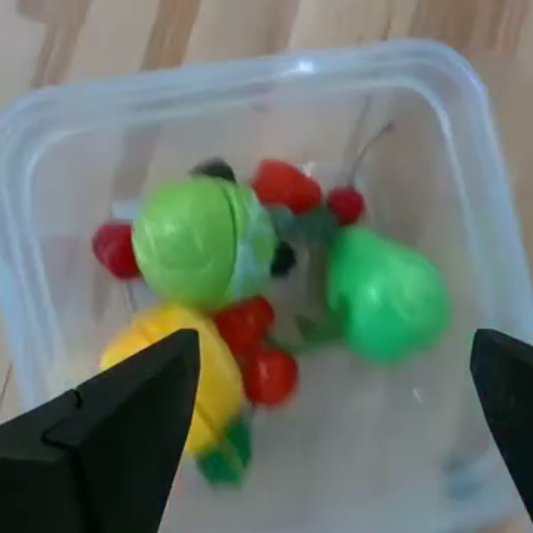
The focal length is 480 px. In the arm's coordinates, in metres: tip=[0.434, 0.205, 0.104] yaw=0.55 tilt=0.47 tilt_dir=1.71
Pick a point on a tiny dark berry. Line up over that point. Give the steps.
Tiny dark berry: pixel (285, 259)
Going straight down, the gripper lands at: (279, 332)
Gap right in the picture ≈ 0.000 m
Gap up in the picture ≈ 0.031 m
Picture right, in the arm's axes = (cos(yaw), sin(yaw)) = (cos(0.55), sin(0.55)) = (0.853, 0.523)
Picture up, in the arm's axes = (-sin(yaw), cos(yaw)) = (-0.523, 0.853)
Move = gap right × picture right + gap up × picture up = 0.000 × (0.853, 0.523) + 0.031 × (-0.523, 0.853) = (-0.016, 0.026) m
Goal = tip + move = (0.434, 0.205) + (-0.016, 0.026) = (0.418, 0.231) m
Length of the move = √((-0.016)² + 0.026²) = 0.031 m
Lined up already (within 0.02 m)? 0.031 ≥ 0.02, so no
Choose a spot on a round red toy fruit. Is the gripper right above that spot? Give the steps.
Round red toy fruit: pixel (271, 369)
Going straight down, the gripper lands at: (279, 332)
Gap right in the picture ≈ -0.006 m
Gap up in the picture ≈ -0.014 m
Picture right, in the arm's axes = (cos(yaw), sin(yaw)) = (cos(0.55), sin(0.55)) = (0.853, 0.523)
Picture up, in the arm's axes = (-sin(yaw), cos(yaw)) = (-0.523, 0.853)
Move = gap right × picture right + gap up × picture up = -0.006 × (0.853, 0.523) + (-0.014) × (-0.523, 0.853) = (0.002, -0.015) m
Goal = tip + move = (0.434, 0.205) + (0.002, -0.015) = (0.436, 0.190) m
Length of the move = √(0.002² + (-0.015)²) = 0.015 m
Lined up (within 0.02 m)? 0.015 < 0.02, so yes
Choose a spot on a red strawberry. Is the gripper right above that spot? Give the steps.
Red strawberry: pixel (285, 187)
Going straight down, the gripper lands at: (279, 332)
Gap right in the picture ≈ -0.001 m
Gap up in the picture ≈ 0.059 m
Picture right, in the arm's axes = (cos(yaw), sin(yaw)) = (cos(0.55), sin(0.55)) = (0.853, 0.523)
Picture up, in the arm's axes = (-sin(yaw), cos(yaw)) = (-0.523, 0.853)
Move = gap right × picture right + gap up × picture up = -0.001 × (0.853, 0.523) + 0.059 × (-0.523, 0.853) = (-0.032, 0.050) m
Goal = tip + move = (0.434, 0.205) + (-0.032, 0.050) = (0.402, 0.255) m
Length of the move = √((-0.032)² + 0.050²) = 0.059 m
Lined up (within 0.02 m)? 0.059 ≥ 0.02, so no
